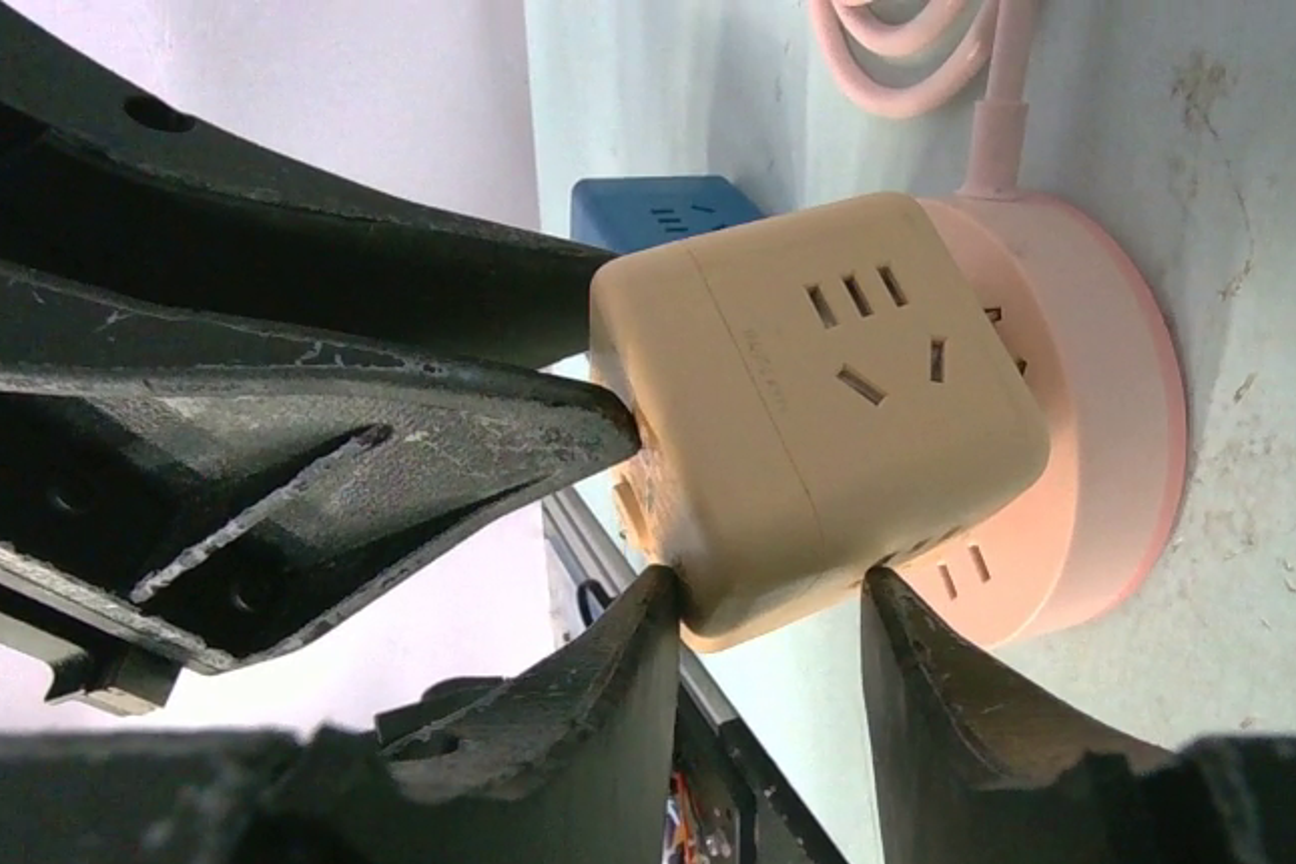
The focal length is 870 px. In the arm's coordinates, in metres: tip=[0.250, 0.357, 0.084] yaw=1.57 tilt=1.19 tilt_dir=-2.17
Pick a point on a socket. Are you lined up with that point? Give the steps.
Socket: at (1054, 560)
Spot straight below the gripper: (996, 535)
Error right in the image ≈ 0.013 m
Error up in the image ≈ 0.000 m
Image right, in the arm's axes = (cos(yaw), sin(yaw)) = (cos(1.57), sin(1.57)) = (0.001, 1.000)
Image up, in the arm's axes = (-sin(yaw), cos(yaw)) = (-1.000, 0.001)
Move = error right × image right + error up × image up = 0.013 × (0.001, 1.000) + 0.000 × (-1.000, 0.001) = (0.000, 0.013) m
New position = tip + move = (0.250, 0.357) + (0.000, 0.013) = (0.250, 0.370) m
Distance to move = √(0.000² + 0.013²) = 0.013 m
Lined up (within 0.02 m)? 0.013 < 0.02, so yes
